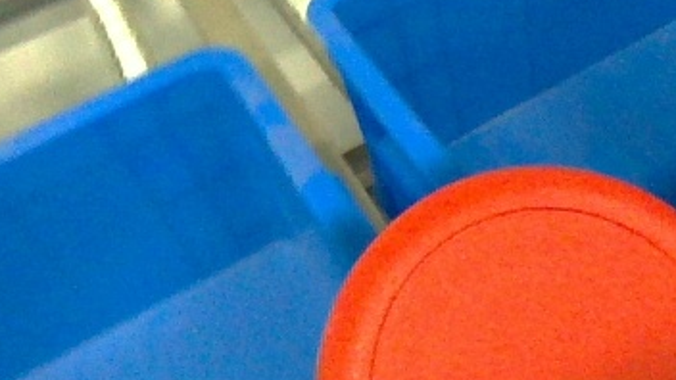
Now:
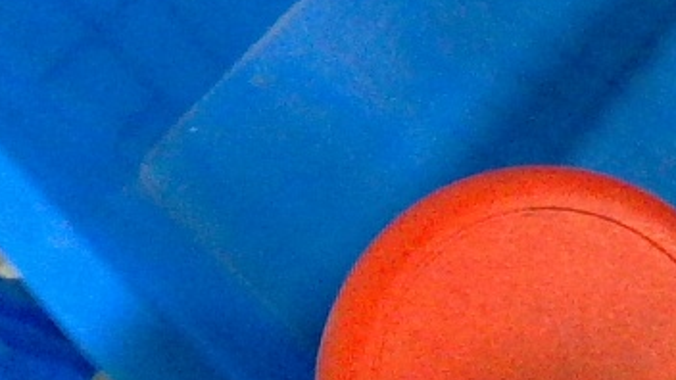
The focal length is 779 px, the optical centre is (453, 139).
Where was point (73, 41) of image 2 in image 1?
[398, 78]
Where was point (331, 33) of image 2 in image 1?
[540, 127]
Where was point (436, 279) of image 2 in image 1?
moved
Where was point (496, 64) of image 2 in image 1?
[649, 169]
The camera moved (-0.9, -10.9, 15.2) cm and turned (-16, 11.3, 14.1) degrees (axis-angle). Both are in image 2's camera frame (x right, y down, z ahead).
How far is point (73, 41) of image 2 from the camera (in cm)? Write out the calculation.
Same point in image 1: (398, 78)
Lens distortion: small
Without the rotation = (398, 78) rotated by (16, -11.3, -14.1) degrees = (188, -119)
Parallax in y = -119 − 41 = -160 px
Pixels from centre = -119 − 139 = -258 px
Depth = (focal length × move down − pixels from centre × move ahead) ÷ parallax = (779 × (-10.9) − (-258) × 15.2) ÷ (-160) = (-8491.1 − (-3921.6)) ÷ (-160) = -4569.5 ÷ (-160) = 28.6 cm
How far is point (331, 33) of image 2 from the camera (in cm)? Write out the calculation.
Same point in image 1: (540, 127)
Lens distortion: small
Without the rotation = (540, 127) rotated by (16, -11.3, -14.1) degrees = (353, -98)
Parallax in y = -98 − 33 = -131 px
Pixels from centre = -98 − 139 = -237 px
Depth = (focal length × move down − pixels from centre × move ahead) ÷ parallax = (779 × (-10.9) − (-237) × 15.2) ÷ (-131) = (-8491.1 − (-3602.4)) ÷ (-131) = -4888.7 ÷ (-131) = 37.3 cm
